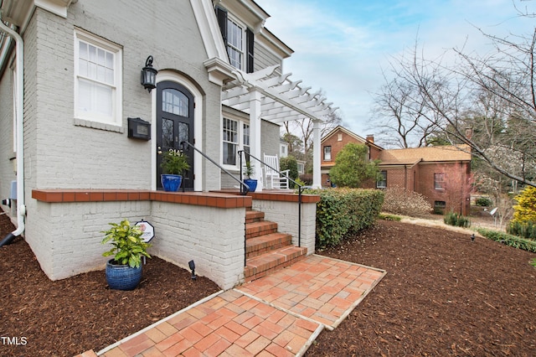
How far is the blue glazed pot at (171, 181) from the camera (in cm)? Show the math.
Edge pixels: (160, 181), (181, 181)
Physical size ≈ 33.5 cm
Size in pixels = 181 - 160 = 21 px
Focal length ≈ 260 px
Distance from the camera = focal length · physical size / size in pixels = 260 · 33.5 / 21 = 414.8 cm
